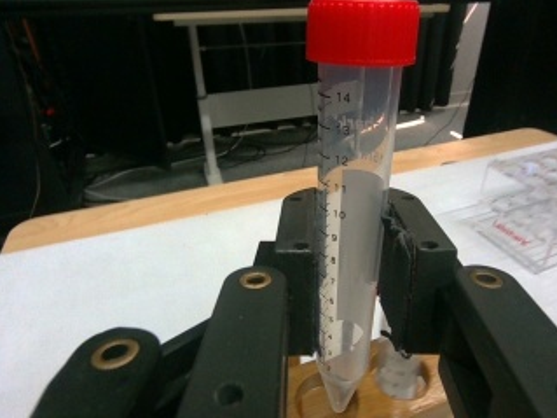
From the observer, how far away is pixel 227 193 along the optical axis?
48.5 cm

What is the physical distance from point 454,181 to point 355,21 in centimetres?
43.5

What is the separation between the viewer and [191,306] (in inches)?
11.59

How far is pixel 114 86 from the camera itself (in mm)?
1601

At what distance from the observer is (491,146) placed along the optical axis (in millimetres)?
579

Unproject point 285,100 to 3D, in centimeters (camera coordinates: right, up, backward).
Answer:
(3.6, 50.3, -176.9)

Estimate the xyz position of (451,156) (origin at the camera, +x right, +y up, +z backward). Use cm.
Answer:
(26.1, 7.9, -55.1)

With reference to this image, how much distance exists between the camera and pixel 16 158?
1228mm

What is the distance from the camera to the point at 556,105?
3.823 feet

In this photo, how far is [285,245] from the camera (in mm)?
77

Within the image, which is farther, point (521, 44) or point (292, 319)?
point (521, 44)

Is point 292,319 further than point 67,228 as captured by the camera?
No

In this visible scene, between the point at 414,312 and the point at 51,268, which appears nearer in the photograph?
the point at 414,312

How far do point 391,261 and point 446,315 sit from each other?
16 millimetres

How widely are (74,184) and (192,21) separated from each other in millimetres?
889

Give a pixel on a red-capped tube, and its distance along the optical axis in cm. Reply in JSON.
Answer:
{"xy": [357, 198], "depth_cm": 7.6}

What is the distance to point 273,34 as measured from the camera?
1926mm

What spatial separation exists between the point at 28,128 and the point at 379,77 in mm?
1415
